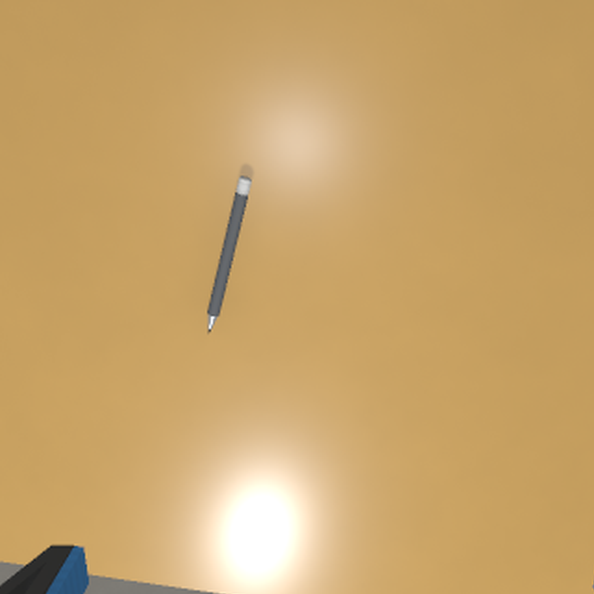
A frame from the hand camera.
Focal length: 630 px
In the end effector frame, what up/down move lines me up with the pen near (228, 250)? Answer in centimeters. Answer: 0.5 cm up
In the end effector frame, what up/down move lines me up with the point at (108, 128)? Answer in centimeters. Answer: 7.4 cm up
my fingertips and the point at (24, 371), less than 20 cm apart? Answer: no
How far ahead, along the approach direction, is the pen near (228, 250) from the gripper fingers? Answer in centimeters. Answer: 25.4 cm
